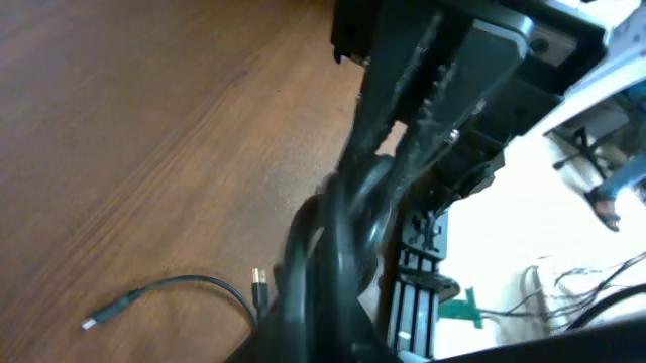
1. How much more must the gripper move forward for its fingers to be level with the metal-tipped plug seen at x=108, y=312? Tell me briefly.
Around 16.0cm forward.
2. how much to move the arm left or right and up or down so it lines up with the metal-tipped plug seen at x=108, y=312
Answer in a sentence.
That's 21.2cm left and 18.5cm down.
